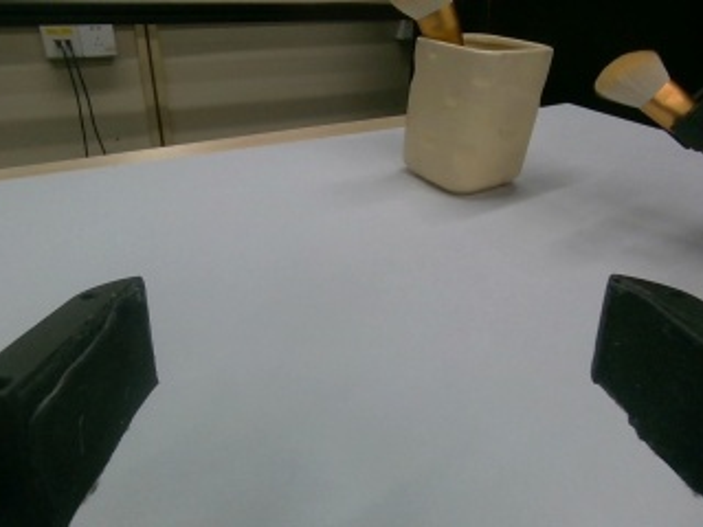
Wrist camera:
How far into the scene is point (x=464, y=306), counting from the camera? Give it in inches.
10.3 inches
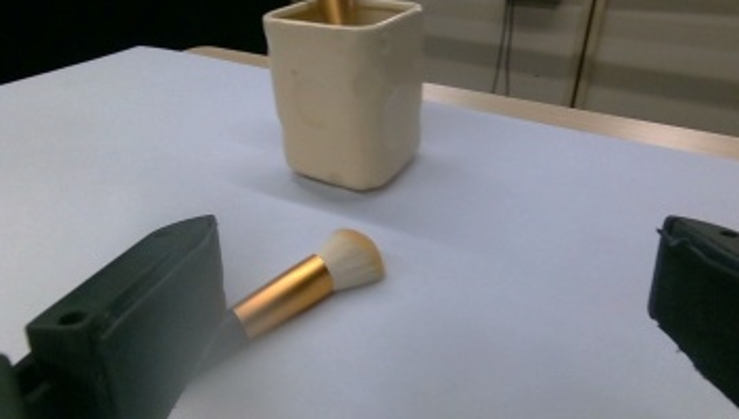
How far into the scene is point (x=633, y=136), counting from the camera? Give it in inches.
16.0 inches
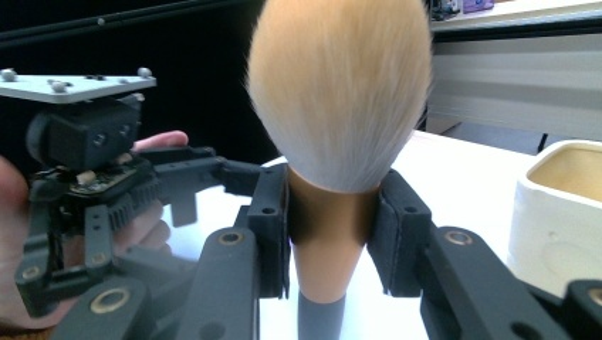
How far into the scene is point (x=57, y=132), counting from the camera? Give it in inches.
6.1 inches
